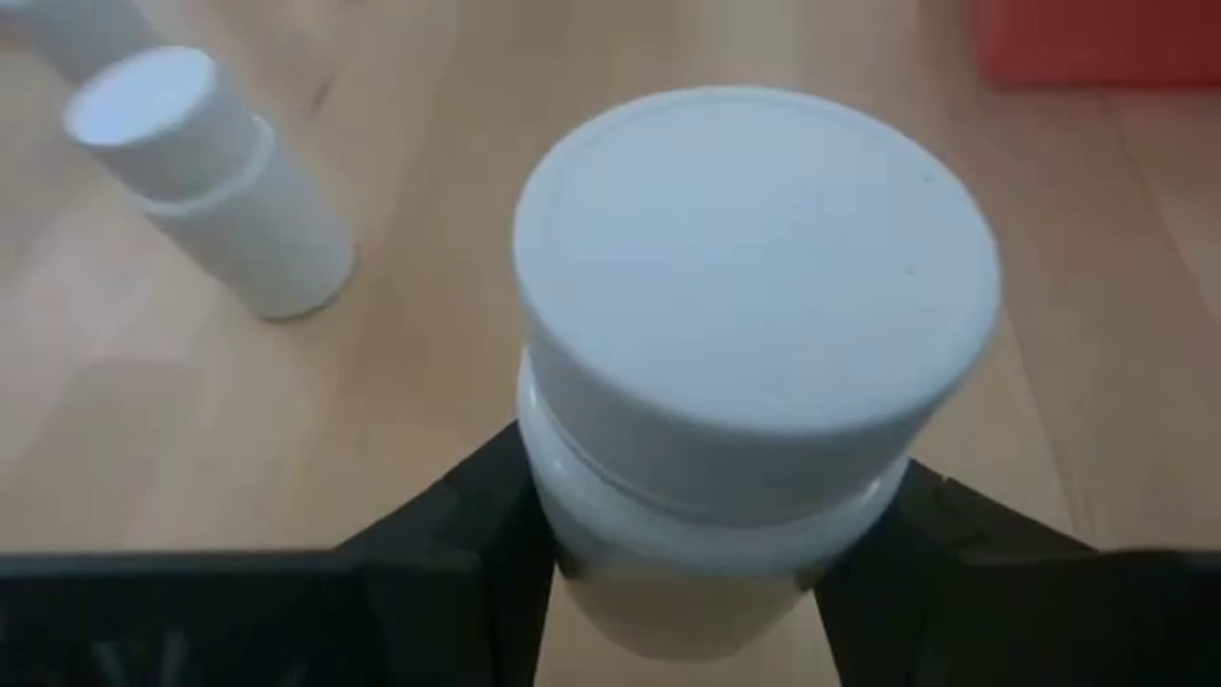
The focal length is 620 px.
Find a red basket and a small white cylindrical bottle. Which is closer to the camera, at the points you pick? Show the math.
Red basket: at (1054, 41), depth ≈ 18.6 cm
Small white cylindrical bottle: at (159, 115), depth ≈ 14.5 cm
Depths: 14.5 < 18.6
Closer to the camera: small white cylindrical bottle
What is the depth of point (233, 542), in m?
0.162
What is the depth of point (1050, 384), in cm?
15.7
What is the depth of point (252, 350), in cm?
19.4
